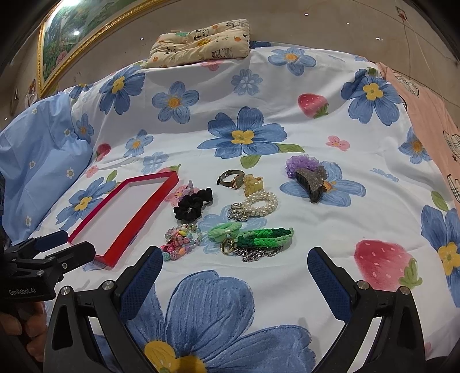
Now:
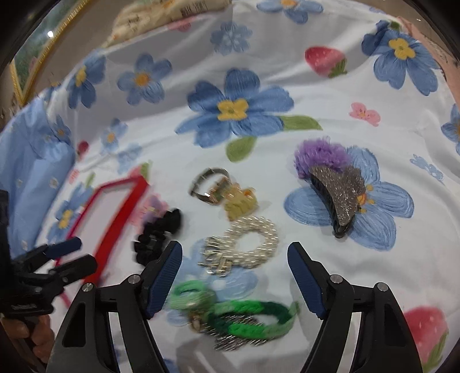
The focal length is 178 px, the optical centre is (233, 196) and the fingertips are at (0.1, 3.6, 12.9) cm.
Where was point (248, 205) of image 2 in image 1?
[258, 186]
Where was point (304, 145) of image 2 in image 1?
[292, 158]
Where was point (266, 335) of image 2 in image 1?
[277, 242]
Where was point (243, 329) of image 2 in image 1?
[262, 240]
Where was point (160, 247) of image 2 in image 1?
[200, 208]
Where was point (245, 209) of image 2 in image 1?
[256, 189]
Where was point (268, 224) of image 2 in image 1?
[271, 194]
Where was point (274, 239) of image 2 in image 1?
[275, 201]
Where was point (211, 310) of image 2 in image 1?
[240, 234]
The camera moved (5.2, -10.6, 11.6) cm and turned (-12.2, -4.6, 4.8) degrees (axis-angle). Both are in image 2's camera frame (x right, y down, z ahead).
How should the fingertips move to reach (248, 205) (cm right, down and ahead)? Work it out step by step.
In image 1: (258, 186)
Lens distortion: small
Without the rotation = (258, 186) rotated by (12.2, 4.6, -4.8) degrees = (271, 144)
Shift in y = 144 - 205 = -61 px
Pixels from centre = 144 - 196 = -52 px
Depth = (focal length * move down - pixels from centre * move ahead) / shift = (178 * (-10.6) - (-52) * 11.6) / (-61) = (-1886.8 - (-603.2)) / (-61) = -1283.6 / (-61) = 21.0 cm
Right of the camera = (x - centre x) * depth / focal length = (248 - 233) * 21.0 / 178 = 1.8 cm
Down from the camera = (y - centre y) * depth / focal length = (205 - 196) * 21.0 / 178 = 1.1 cm
Offset = (right, down, depth) - fingertips = (1.8, 1.1, 21.0) - (0.1, 3.6, 12.9) = (1.7, -2.5, 8.1) cm
If I closed now, would that point be between the fingertips? no
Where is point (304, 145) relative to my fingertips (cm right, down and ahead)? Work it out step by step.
In image 1: (292, 158)
Lens distortion: small
Without the rotation = (292, 158) rotated by (12.2, 4.6, -4.8) degrees = (308, 108)
Shift in y = 108 - 145 = -37 px
Pixels from centre = 108 - 196 = -88 px
Depth = (focal length * move down - pixels from centre * move ahead) / shift = (178 * (-10.6) - (-88) * 11.6) / (-37) = (-1886.8 - (-1020.8)) / (-37) = -866 / (-37) = 23.4 cm
Right of the camera ≈ 10.3 cm
Down from the camera ≈ -7.5 cm
Offset = (right, down, depth) - fingertips = (10.3, -7.5, 23.4) - (0.1, 3.6, 12.9) = (10.2, -11.1, 10.5) cm
If I closed now, would that point be between the fingertips? no
